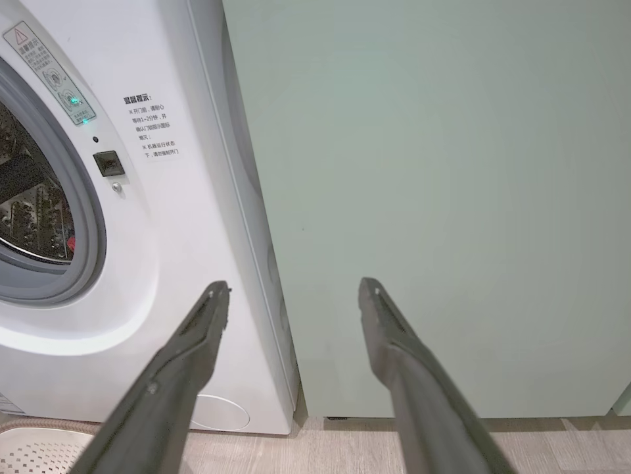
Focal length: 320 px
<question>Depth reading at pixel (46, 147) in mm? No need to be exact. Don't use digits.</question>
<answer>Two hundred sixty-five millimetres</answer>
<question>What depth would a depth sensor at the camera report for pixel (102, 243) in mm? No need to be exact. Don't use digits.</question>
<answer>Three hundred thirty-one millimetres</answer>
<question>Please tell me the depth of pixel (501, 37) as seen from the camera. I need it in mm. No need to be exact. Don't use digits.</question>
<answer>Two hundred nine millimetres</answer>
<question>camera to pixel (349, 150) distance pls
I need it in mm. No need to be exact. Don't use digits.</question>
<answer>Two hundred fifty-one millimetres</answer>
